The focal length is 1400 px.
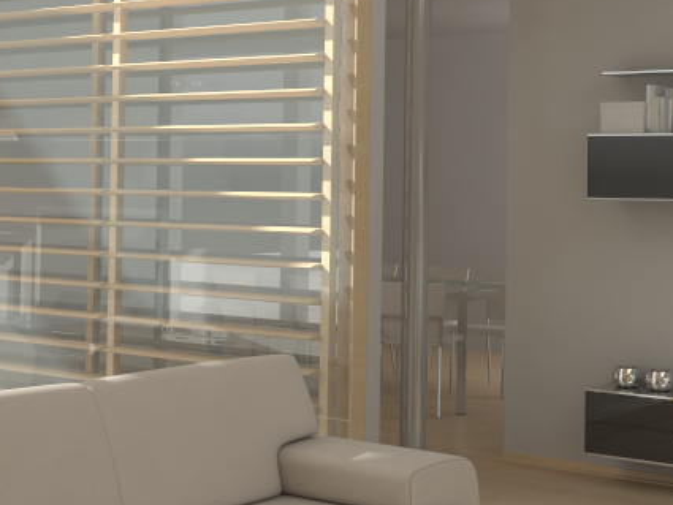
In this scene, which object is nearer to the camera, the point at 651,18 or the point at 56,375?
the point at 56,375

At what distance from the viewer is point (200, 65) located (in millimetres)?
5448

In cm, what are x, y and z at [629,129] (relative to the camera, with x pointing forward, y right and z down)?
(643, 136, -57)

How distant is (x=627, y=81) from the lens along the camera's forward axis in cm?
674

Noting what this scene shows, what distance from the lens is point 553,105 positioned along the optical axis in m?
7.02

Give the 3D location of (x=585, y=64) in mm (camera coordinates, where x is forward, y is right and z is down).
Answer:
(6889, 1238, -937)

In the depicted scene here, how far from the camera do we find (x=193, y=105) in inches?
214

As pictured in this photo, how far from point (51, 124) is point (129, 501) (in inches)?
59.0

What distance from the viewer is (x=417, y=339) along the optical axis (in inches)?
256

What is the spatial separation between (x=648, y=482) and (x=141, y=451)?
3.35m

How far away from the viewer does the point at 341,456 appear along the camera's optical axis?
442cm

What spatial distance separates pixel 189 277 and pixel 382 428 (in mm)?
3028

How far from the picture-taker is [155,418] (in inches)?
165

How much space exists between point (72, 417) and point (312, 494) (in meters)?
0.86

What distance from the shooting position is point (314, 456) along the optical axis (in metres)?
4.46

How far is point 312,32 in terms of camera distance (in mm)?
5934

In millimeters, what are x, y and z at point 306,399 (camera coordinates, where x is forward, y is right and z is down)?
(4690, -95, 480)

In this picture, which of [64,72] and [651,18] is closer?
[64,72]

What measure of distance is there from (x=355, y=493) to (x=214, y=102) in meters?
1.84

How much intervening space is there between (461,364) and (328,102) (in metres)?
3.07

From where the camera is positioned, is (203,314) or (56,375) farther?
(203,314)

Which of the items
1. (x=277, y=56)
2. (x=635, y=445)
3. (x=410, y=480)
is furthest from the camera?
(x=635, y=445)

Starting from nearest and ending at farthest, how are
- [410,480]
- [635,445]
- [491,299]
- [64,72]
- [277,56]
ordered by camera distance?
[410,480] → [64,72] → [277,56] → [635,445] → [491,299]
